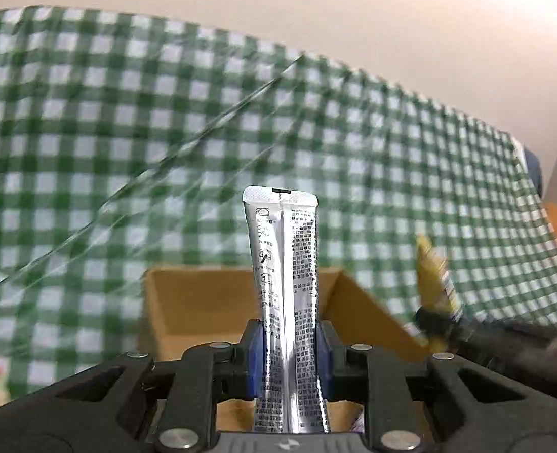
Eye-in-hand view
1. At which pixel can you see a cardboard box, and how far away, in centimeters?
(201, 304), 46.9 cm
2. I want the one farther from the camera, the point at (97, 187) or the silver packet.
the point at (97, 187)
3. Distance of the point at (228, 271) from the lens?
46.3 cm
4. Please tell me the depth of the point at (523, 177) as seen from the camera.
114.7 cm
